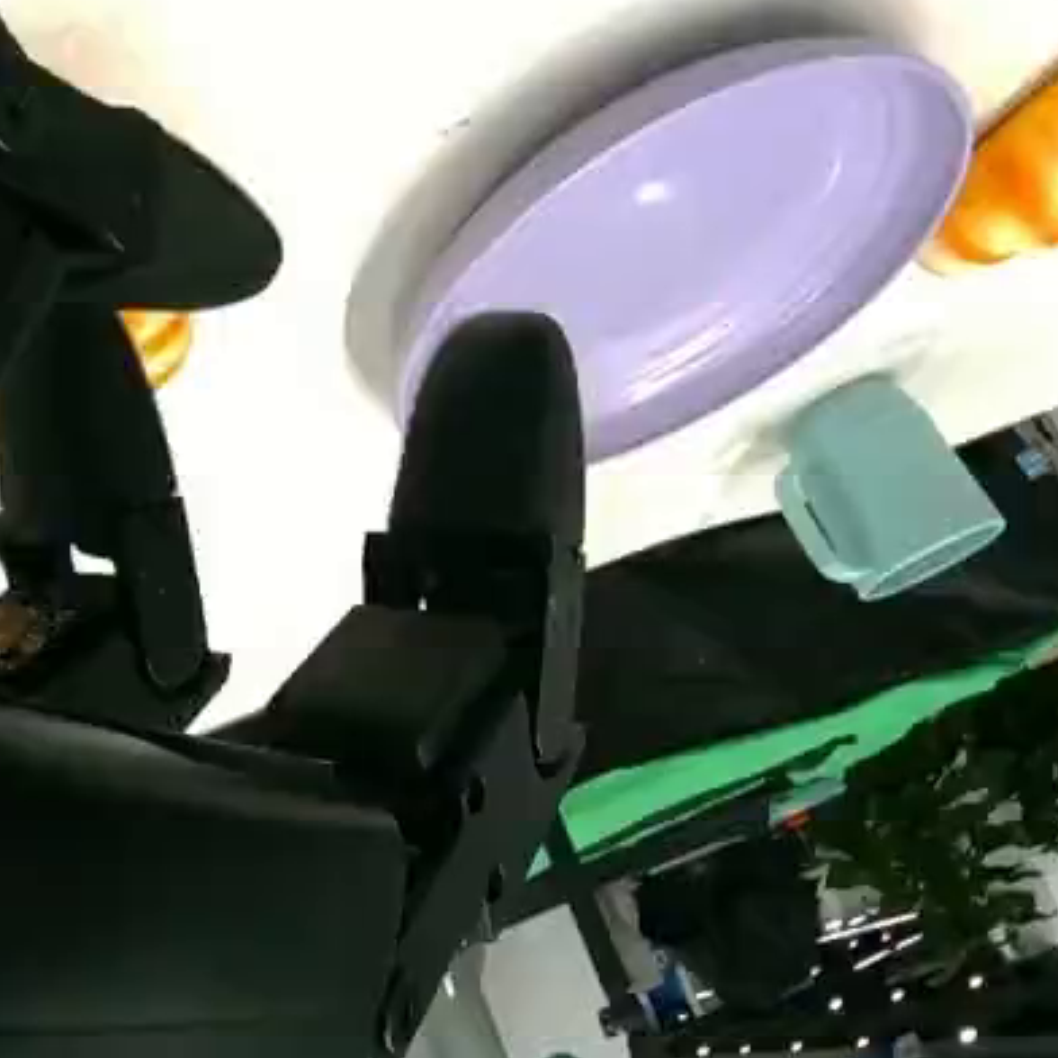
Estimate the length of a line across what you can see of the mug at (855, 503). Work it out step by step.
Real size ≈ 8.3 cm
Edge pixels: (800, 540), (946, 443)
Apparent size = √((946 − 800)² + (540 − 443)²) = 175 px
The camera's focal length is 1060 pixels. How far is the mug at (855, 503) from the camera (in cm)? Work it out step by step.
Depth = focal length × real size ÷ apparent size = 1060 × 8.3 ÷ 175 = 50.3 cm
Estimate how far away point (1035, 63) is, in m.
0.336
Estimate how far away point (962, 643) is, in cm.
104.7
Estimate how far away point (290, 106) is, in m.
0.233
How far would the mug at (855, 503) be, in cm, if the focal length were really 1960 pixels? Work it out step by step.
Depth = focal length × real size ÷ apparent size = 1960 × 8.3 ÷ 175 = 93.0 cm
